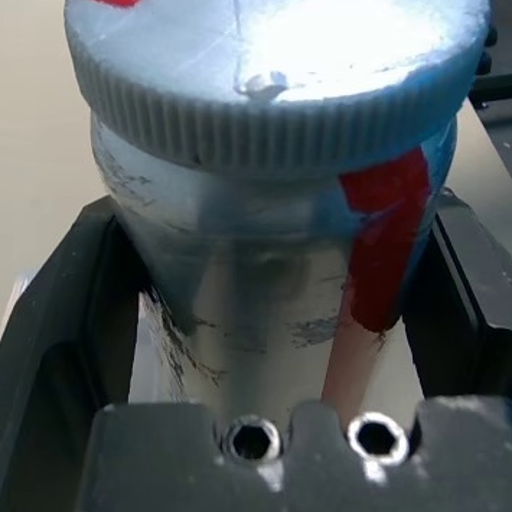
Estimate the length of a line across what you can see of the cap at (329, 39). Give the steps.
Actual size ~ 5.5 cm
Opposite edges: (68, 39), (483, 39)
Size in the image = 483 - 68 = 415 px
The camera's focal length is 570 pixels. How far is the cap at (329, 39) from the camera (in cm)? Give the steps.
Distance from the camera = focal length * actual size / size in the image = 570 * 5.5 / 415 = 7.6 cm
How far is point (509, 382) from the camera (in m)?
0.08
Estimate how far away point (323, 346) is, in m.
0.10
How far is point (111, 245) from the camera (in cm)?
10.3
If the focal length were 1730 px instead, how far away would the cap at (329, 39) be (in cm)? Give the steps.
Distance from the camera = focal length * actual size / size in the image = 1730 * 5.5 / 415 = 22.9 cm
